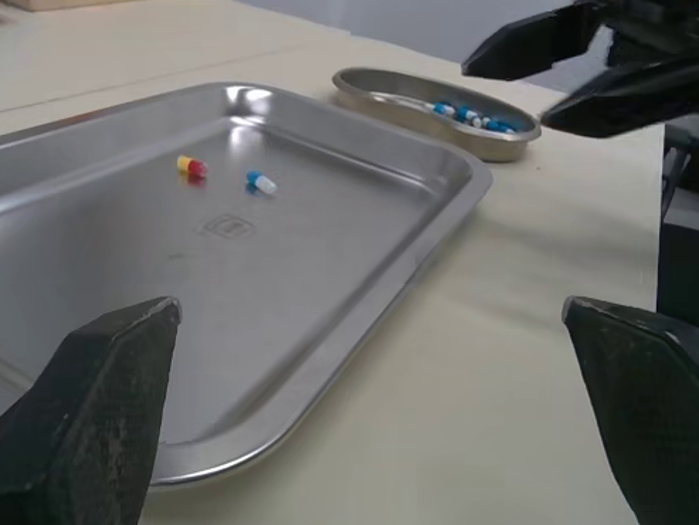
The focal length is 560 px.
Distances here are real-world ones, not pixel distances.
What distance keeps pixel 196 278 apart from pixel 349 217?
0.341ft

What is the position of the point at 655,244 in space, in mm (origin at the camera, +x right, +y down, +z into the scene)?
(195, -11, 360)

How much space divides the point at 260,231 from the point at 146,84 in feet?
0.80

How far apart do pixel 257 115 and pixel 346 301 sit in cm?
21.3

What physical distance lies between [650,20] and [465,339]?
0.550ft

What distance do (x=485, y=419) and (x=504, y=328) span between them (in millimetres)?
60

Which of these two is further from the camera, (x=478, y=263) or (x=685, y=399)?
(x=478, y=263)

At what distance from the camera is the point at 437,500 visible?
6.68 inches

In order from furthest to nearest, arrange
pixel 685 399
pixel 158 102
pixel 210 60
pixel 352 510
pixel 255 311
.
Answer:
pixel 210 60
pixel 158 102
pixel 255 311
pixel 352 510
pixel 685 399

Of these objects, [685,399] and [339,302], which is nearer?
[685,399]

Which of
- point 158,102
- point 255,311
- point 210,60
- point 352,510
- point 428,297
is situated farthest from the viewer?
point 210,60

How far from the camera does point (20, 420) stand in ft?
0.20

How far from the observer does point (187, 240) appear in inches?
10.34

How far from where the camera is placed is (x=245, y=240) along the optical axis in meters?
0.27

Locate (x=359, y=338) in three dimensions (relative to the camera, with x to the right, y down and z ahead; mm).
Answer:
(3, 25, 186)

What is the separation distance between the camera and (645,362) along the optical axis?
3.14 inches

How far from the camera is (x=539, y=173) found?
0.43 metres

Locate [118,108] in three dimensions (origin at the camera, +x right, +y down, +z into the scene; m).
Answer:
(-0.136, -0.091, 0.323)

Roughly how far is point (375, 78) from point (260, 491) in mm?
430

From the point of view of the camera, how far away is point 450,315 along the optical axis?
0.25 m

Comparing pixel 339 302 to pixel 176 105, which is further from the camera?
pixel 176 105

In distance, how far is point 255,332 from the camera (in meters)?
0.22

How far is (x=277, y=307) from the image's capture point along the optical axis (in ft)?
0.76
